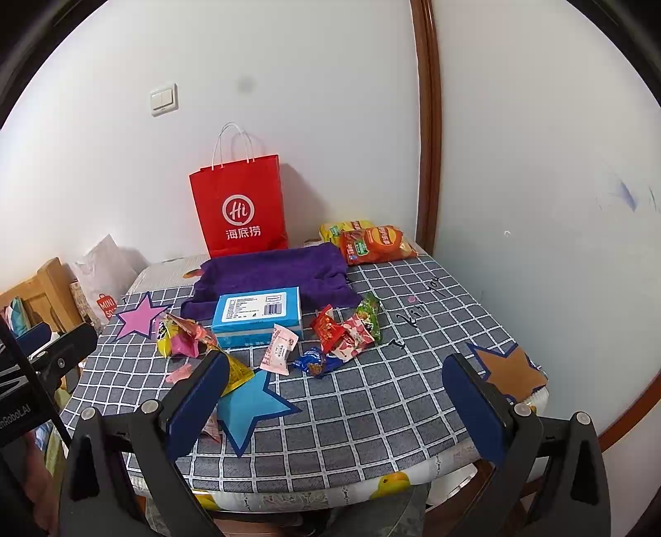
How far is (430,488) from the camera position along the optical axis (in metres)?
0.221

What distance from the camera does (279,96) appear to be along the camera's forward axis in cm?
55.9

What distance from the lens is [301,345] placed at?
426mm

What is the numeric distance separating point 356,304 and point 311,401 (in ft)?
0.748

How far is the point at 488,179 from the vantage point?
0.529 m

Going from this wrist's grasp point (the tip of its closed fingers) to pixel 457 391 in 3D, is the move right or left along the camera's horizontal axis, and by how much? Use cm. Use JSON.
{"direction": "right", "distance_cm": 4.9}

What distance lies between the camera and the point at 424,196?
2.610ft

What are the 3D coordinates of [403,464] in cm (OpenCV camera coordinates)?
(8.3, 22.6, 24.5)

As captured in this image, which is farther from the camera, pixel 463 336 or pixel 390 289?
pixel 390 289

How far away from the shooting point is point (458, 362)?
0.305ft

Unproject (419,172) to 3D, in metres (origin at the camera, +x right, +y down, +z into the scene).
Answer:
(0.284, -0.367, 0.773)

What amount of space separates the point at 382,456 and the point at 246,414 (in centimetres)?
19.4

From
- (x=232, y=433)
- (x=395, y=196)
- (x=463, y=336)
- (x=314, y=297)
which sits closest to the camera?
(x=232, y=433)

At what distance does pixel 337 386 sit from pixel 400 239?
0.433 metres

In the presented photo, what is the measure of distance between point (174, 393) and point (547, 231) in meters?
0.609

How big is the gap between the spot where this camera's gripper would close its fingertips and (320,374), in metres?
0.257

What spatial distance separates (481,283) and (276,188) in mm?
613

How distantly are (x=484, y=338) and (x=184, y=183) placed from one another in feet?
2.808

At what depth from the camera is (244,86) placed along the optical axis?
0.517 meters

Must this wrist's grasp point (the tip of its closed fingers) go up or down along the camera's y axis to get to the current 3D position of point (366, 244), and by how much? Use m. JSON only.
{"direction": "up", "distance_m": 0.129}

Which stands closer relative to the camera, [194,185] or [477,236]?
[194,185]

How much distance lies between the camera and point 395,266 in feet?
2.070

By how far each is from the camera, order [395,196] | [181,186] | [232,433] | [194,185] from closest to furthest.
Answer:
[232,433], [194,185], [181,186], [395,196]

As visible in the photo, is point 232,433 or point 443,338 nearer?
point 232,433

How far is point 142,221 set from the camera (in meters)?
0.634

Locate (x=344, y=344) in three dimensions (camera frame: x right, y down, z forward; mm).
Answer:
(14, 105, 415)

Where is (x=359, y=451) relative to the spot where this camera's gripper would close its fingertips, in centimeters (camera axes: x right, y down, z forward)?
(2.8, 17.7, 13.7)
